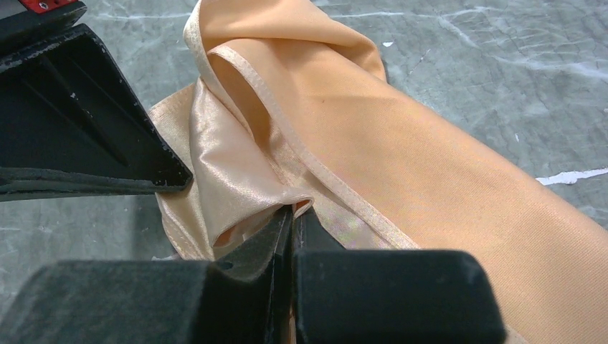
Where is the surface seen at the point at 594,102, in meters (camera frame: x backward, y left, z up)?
(-0.154, -0.142, 0.034)

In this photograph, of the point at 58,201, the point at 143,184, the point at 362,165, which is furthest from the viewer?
the point at 58,201

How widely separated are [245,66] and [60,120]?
8.7 centimetres

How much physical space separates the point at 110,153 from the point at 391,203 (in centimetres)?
13.0

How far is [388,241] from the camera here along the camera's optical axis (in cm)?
15.0

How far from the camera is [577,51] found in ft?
0.538

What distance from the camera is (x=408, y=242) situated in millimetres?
149

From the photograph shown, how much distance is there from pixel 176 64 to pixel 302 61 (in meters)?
0.092

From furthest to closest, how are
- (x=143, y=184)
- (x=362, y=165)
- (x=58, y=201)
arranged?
(x=58, y=201) → (x=362, y=165) → (x=143, y=184)

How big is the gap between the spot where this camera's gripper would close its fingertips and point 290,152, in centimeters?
3.4

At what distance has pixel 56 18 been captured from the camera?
10.3 centimetres

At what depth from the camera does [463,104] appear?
166 mm

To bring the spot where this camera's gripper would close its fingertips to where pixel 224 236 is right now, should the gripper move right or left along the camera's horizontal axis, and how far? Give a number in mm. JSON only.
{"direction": "left", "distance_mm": 33}

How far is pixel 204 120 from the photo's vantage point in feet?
0.516

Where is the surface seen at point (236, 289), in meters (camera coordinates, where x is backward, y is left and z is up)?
(-0.043, 0.010, -0.017)

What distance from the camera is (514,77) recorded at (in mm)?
165

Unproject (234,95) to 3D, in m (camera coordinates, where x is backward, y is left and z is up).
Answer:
(-0.172, 0.041, 0.041)

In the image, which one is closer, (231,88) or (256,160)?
(256,160)

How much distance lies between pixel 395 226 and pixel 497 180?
5.2 centimetres

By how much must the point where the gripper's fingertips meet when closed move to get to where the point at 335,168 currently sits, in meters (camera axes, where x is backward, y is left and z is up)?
(-0.015, -0.020, 0.020)

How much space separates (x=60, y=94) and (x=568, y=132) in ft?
0.730

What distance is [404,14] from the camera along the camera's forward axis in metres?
0.191

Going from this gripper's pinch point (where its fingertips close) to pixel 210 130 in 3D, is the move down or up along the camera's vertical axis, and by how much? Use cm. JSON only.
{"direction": "up", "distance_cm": 3.9}

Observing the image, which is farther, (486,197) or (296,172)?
(296,172)

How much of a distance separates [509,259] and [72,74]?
0.199 meters

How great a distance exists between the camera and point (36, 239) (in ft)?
0.607
